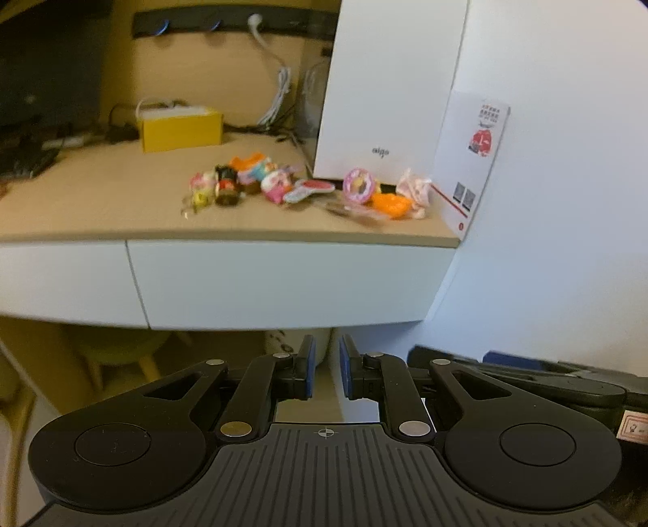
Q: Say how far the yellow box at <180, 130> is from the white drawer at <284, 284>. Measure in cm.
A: 49.2 cm.
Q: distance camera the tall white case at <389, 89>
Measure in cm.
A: 43.9 cm.
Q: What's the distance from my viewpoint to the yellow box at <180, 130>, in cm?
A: 61.5 cm.
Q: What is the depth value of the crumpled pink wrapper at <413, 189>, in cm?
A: 47.9 cm.
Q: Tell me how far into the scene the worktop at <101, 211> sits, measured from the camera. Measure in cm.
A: 36.0 cm.
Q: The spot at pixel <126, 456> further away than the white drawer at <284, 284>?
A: No.
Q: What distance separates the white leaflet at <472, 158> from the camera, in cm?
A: 41.7 cm.
